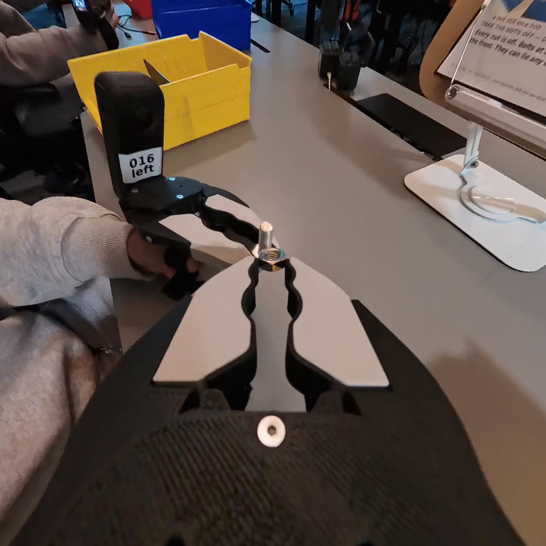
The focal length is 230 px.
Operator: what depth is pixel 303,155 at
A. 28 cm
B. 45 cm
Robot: B.
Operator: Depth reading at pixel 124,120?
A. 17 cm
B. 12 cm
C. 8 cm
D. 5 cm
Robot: A.
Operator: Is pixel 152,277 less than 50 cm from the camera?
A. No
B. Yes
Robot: B.
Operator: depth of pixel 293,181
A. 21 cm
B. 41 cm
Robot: B.
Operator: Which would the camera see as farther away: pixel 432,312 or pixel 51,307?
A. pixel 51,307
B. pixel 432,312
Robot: A.
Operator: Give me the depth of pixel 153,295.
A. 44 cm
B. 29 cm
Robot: B.
